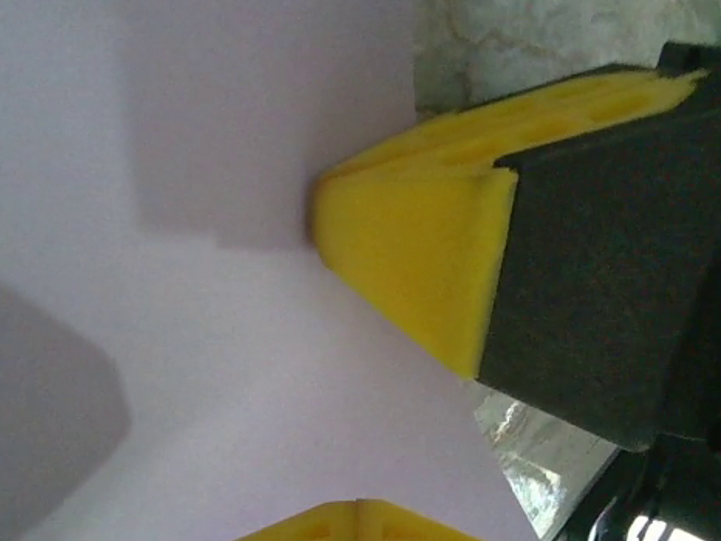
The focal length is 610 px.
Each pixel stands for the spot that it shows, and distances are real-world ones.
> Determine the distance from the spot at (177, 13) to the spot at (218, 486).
82 mm
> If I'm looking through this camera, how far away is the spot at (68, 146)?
80 mm from the camera.
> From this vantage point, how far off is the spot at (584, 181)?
Around 85 mm.
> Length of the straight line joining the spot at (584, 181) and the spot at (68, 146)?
Straight line: 70 mm.
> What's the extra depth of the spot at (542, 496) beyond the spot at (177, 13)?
157 mm behind.
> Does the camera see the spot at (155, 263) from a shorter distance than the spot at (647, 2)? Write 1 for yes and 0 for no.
1
